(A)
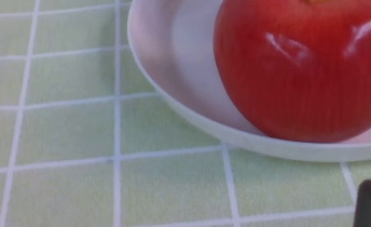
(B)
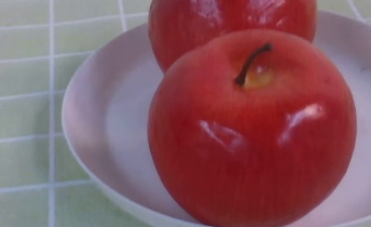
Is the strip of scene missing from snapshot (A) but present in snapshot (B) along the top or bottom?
Top.
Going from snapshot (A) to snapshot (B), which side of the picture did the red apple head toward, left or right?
Left.
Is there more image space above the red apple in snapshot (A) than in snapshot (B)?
No.
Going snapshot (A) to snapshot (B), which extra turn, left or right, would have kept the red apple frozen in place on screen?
Left.
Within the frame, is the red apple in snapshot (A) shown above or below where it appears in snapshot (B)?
Above.
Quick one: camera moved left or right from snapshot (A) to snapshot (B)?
Right.
